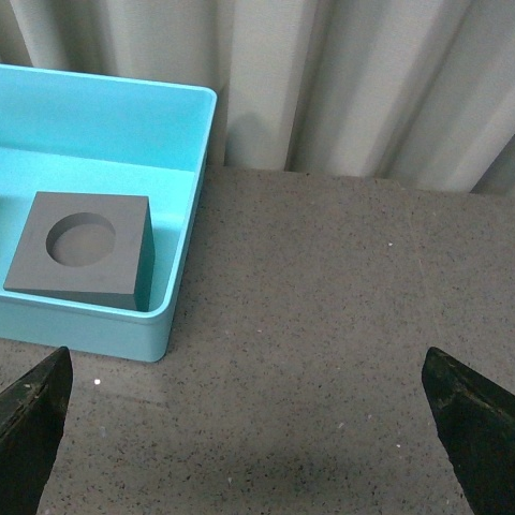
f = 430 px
gap fingertips the box at pixel (27,131) = 44 centimeters
